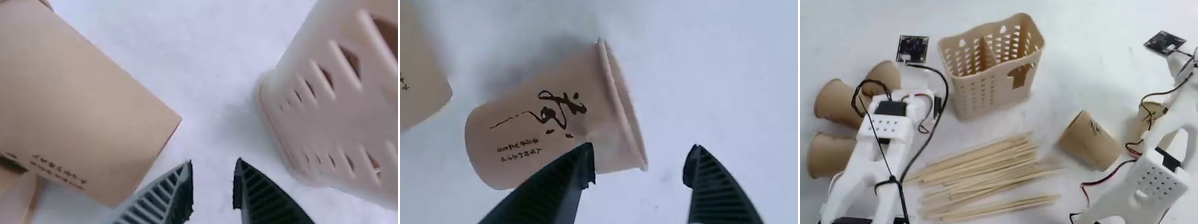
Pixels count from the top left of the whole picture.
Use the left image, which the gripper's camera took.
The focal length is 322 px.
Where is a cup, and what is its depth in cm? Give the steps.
Position in the image: (62, 120)
Opposite edges: (6, 157), (98, 50)
Span in pixels = √((98 - 6)² + (157 - 50)²) = 141 px
Real span ≈ 5.6 cm
Depth = focal length × real span / span in pixels = 322 × 5.6 / 141 = 12.8 cm
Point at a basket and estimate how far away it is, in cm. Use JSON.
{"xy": [360, 86], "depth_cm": 8.3}
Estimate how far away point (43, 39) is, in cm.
12.4
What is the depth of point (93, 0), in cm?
18.2
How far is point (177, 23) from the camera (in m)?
0.18
